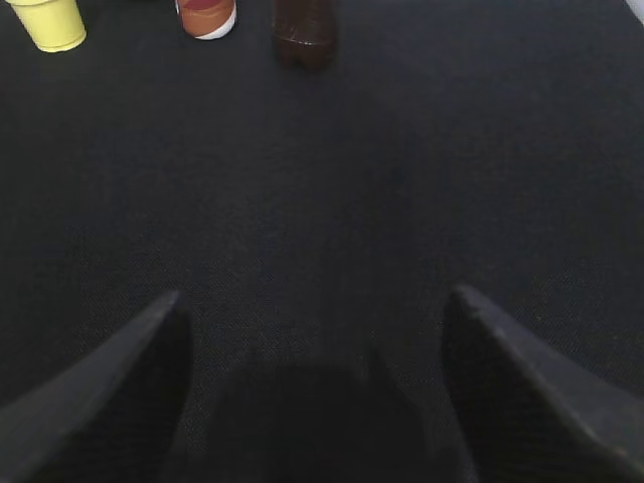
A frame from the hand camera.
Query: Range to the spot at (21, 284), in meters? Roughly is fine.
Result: 0.28 meters
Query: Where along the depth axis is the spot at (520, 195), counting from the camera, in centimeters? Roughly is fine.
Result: 31 centimeters
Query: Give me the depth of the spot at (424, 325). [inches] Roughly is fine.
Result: 10 inches
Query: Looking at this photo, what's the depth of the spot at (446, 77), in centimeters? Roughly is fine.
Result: 39 centimeters
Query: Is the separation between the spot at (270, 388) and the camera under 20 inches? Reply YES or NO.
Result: YES
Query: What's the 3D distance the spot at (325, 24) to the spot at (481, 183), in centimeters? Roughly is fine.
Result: 18 centimeters
